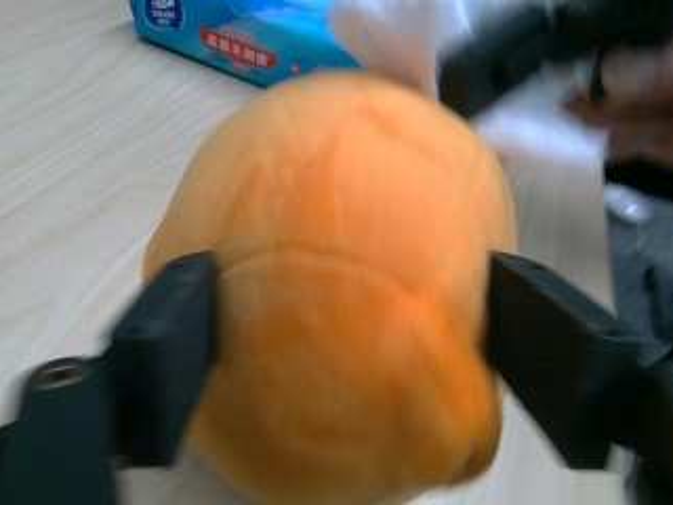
what is distance of the surface at 644,97 to the camera Looks like 0.181 m.
Which has the larger depth value, the surface at 131,407 or the surface at 558,190? The surface at 558,190, it's more distant.
Please compute the straight-line distance between the surface at 476,99 and the surface at 131,407. Estimated: 0.120 m.
Can you estimate how far the surface at 558,190 is from the surface at 552,228? About 0.046 m apart.
From where this photo was taken, how far away is the surface at 552,228? It's roughly 0.289 m from the lens.
Along the optical axis, what's the offset from the surface at 594,125 to the surface at 217,64? The surface at 217,64 is 0.122 m farther back.
